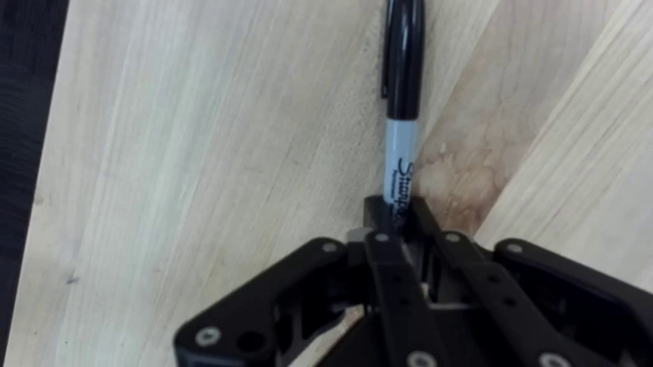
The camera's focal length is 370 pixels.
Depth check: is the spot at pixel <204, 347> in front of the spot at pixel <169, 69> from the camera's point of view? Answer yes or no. yes
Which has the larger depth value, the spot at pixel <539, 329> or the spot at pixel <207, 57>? the spot at pixel <207, 57>
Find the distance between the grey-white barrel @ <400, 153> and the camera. 15.2 centimeters
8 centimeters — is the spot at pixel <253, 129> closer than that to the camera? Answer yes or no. no
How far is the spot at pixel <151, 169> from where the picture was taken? 16.8 centimeters
